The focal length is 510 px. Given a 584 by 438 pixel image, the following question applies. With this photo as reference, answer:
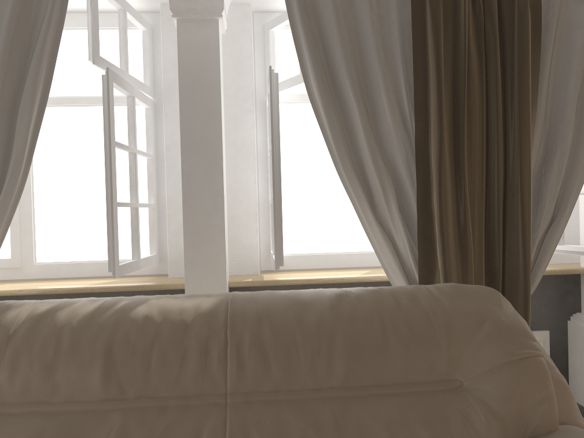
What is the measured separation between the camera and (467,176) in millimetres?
2132

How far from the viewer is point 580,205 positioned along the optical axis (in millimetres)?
2797

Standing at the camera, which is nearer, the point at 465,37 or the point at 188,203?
the point at 465,37

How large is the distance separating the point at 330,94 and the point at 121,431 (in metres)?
1.48

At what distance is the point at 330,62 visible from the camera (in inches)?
86.0

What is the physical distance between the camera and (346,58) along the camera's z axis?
2.12 meters

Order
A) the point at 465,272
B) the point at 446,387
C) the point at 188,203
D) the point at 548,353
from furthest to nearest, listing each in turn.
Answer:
the point at 548,353
the point at 188,203
the point at 465,272
the point at 446,387

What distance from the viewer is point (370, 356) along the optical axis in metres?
1.40

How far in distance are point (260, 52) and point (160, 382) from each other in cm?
212

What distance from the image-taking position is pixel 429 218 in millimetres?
2115

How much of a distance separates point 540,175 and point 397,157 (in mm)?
659

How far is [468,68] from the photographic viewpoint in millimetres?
2116

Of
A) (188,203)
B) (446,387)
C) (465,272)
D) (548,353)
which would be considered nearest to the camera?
(446,387)

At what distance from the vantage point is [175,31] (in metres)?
2.80

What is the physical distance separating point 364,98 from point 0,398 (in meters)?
1.68

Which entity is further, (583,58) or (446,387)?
(583,58)

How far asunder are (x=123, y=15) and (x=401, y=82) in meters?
1.42

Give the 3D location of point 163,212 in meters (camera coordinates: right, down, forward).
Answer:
(-0.73, -0.03, 2.92)

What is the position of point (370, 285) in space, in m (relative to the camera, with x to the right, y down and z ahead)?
(0.44, 0.38, 2.90)

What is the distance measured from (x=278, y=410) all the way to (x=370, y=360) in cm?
28

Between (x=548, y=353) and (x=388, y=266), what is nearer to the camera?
(x=388, y=266)

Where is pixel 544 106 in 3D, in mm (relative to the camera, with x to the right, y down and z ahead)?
(1077, -478, 2191)

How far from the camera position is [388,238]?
7.11 ft
